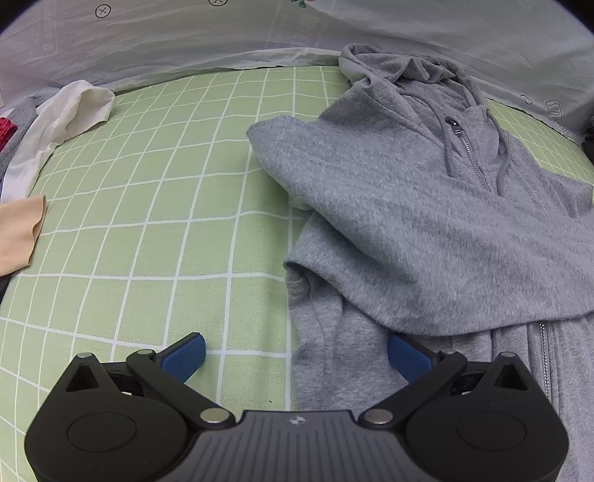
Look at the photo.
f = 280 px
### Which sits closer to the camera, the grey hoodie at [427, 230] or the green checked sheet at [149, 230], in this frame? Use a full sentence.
Measured from the camera, the closer of the grey hoodie at [427, 230] and the green checked sheet at [149, 230] is the grey hoodie.

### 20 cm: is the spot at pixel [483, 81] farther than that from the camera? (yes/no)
Yes.

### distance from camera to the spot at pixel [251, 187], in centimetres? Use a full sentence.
Along the camera's viewing axis, the spot at pixel [251, 187] is 20.4 cm out.

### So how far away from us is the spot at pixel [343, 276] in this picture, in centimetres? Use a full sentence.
The spot at pixel [343, 276] is at a depth of 14.5 cm.

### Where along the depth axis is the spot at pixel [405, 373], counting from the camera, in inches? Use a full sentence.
From where the picture was taken, the spot at pixel [405, 373] is about 4.5 in away.

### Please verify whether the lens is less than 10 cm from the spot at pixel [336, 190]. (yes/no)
No.

